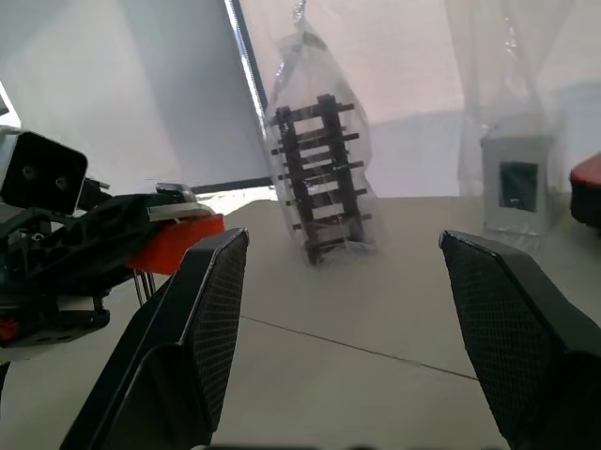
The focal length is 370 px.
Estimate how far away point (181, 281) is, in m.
0.07
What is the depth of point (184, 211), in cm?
15.3
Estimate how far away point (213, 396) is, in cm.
7.0
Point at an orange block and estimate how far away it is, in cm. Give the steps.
Location: (163, 252)
Opposite edges: (144, 270), (208, 216)
Size in the image = sqrt((208 - 144)^2 + (270 - 216)^2) = 84 px
Actual size: about 3.7 cm
Distance from the camera = focal length * actual size / size in the image = 370 * 3.7 / 84 = 16.3 cm
